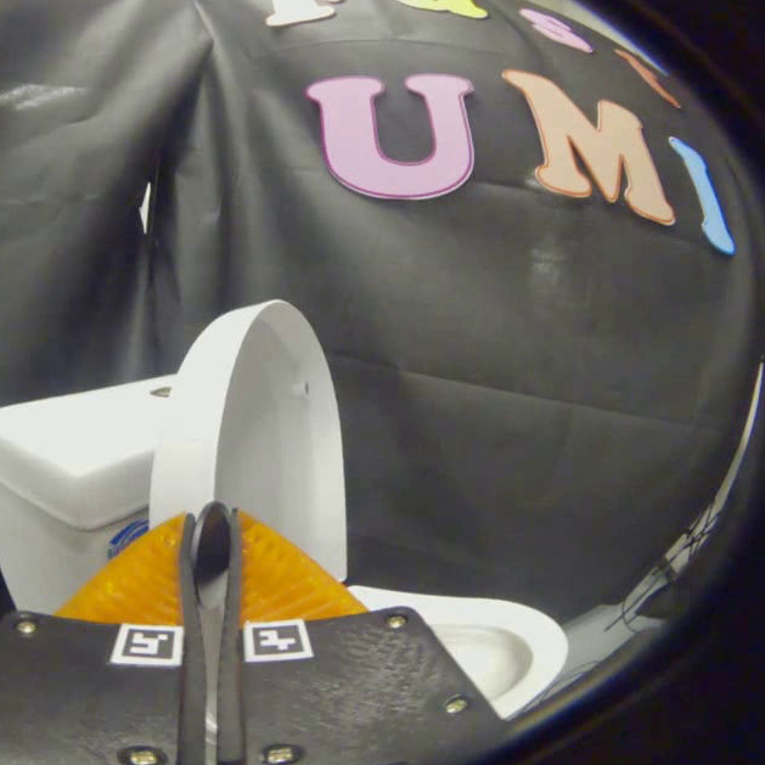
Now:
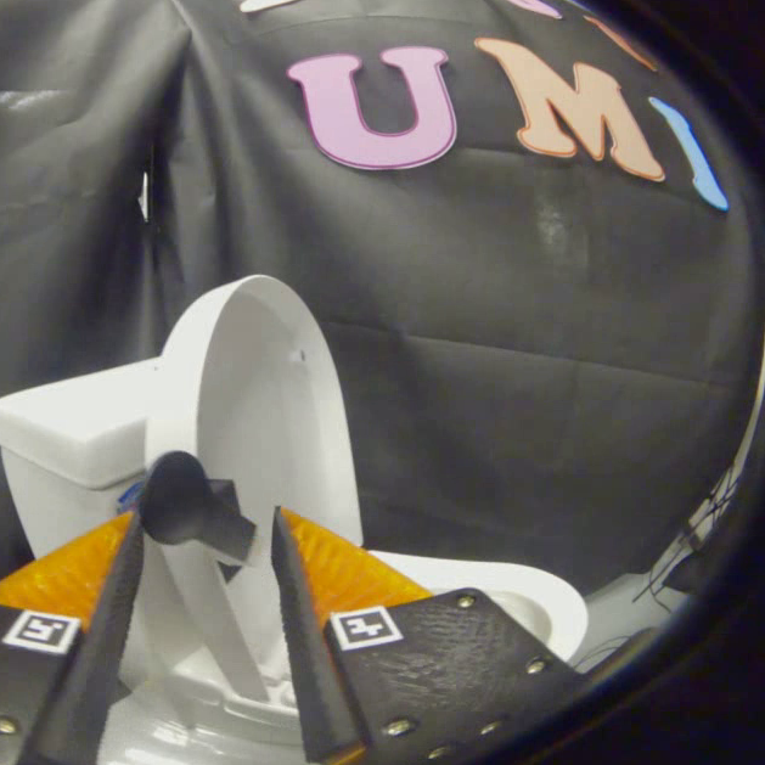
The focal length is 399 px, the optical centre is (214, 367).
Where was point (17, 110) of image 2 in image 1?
[29, 103]
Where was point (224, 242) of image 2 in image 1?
[224, 261]
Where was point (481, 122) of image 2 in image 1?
[499, 157]
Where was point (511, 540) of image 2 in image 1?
[491, 575]
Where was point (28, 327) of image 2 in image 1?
[13, 333]
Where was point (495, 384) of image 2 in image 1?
[488, 423]
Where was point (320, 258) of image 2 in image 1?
[320, 284]
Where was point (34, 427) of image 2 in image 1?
[16, 447]
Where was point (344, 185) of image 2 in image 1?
[353, 212]
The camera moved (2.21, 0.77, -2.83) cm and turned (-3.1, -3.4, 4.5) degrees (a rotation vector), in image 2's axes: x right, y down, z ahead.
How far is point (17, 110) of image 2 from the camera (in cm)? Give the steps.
Same point in image 1: (29, 103)
Lens distortion: too large to triangulate
Depth ~ 45.8 cm
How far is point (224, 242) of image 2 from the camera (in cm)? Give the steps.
Same point in image 1: (224, 261)
Lens distortion: too large to triangulate
Depth ~ 75.8 cm
